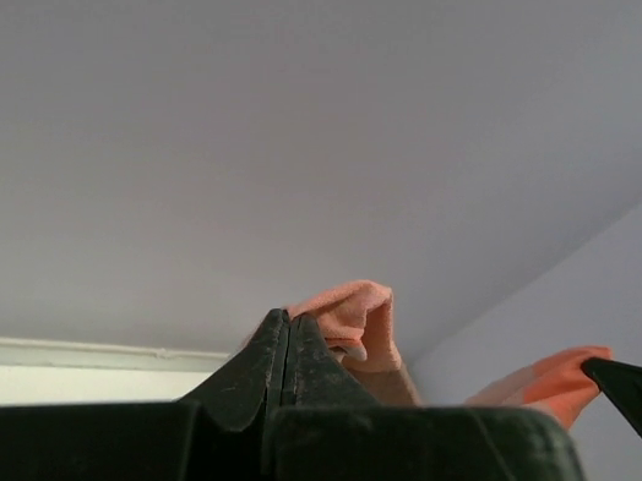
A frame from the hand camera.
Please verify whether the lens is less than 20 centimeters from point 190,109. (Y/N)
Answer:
N
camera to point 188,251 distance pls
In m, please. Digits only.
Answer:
0.519
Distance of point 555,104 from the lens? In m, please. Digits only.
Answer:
0.530
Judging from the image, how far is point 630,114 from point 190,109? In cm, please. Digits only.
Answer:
51.8
